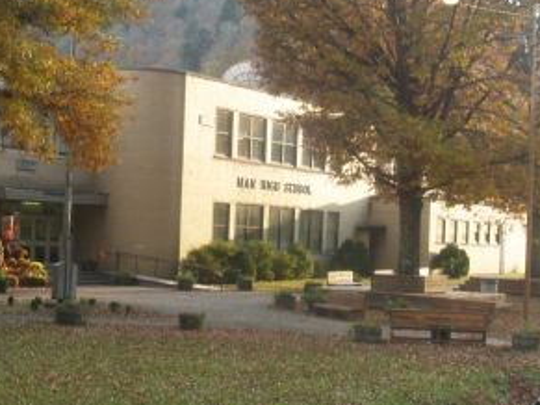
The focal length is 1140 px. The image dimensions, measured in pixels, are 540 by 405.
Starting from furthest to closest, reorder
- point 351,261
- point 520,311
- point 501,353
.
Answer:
point 351,261, point 520,311, point 501,353

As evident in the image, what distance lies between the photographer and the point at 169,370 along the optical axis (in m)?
15.3

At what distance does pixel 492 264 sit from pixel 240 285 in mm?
29110

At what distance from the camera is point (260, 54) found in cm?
2933

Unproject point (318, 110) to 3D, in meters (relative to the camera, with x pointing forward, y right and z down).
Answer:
(31.81, 1.33, -2.56)

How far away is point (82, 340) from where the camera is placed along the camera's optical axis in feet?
60.3

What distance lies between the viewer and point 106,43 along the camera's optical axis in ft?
59.4

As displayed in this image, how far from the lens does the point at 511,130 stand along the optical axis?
97.1ft

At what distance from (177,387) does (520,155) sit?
15.8 meters

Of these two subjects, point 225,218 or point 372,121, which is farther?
point 225,218

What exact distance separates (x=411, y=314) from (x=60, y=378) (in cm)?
877

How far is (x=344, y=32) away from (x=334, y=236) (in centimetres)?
2633

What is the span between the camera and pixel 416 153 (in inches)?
1044

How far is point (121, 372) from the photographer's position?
48.9ft

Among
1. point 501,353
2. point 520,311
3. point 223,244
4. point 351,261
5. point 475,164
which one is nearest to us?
point 501,353

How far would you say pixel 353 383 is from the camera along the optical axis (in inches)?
607

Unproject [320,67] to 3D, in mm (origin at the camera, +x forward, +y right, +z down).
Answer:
(28204, 1231, -3325)

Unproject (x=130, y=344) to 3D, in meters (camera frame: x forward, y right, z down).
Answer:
(18.18, -2.23, 2.27)

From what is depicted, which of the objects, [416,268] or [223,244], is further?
[223,244]

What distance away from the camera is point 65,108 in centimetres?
1757

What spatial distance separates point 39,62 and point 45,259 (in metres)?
25.4

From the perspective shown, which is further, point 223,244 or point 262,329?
point 223,244

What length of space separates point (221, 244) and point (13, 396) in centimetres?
3020
